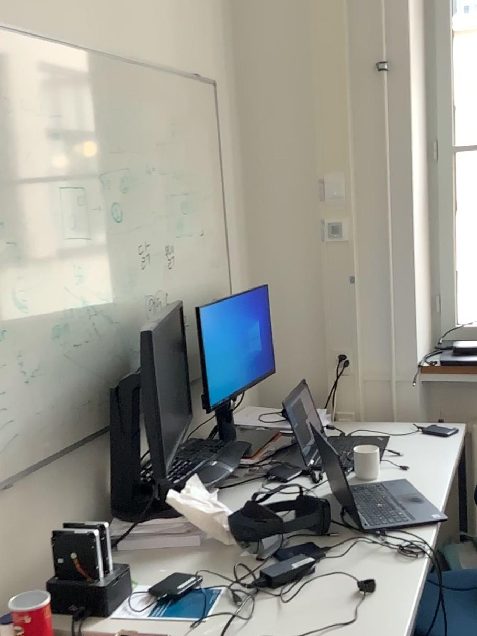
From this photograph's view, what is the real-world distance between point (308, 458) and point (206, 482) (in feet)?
1.42

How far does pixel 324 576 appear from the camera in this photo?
186 cm

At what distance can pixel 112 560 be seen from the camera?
6.40 feet

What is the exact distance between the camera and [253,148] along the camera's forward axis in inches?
128

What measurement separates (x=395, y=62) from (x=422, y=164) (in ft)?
1.31

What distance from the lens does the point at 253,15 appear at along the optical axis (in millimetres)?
3189

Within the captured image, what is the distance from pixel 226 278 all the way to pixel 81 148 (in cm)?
103

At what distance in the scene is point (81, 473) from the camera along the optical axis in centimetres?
216

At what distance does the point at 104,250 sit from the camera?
230 cm

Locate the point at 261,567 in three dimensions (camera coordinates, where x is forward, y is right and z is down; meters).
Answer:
(1.91, 0.05, 0.58)

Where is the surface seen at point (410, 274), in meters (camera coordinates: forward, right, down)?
(3.11, 0.65, -0.17)

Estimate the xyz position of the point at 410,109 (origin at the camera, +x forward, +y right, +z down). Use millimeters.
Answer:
(3101, 642, -776)

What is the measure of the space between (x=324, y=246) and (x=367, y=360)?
18.3 inches

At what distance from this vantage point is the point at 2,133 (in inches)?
74.8

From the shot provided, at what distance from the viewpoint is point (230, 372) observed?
3084 millimetres

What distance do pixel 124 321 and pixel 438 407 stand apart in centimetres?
145

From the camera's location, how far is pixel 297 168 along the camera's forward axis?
3.21 meters
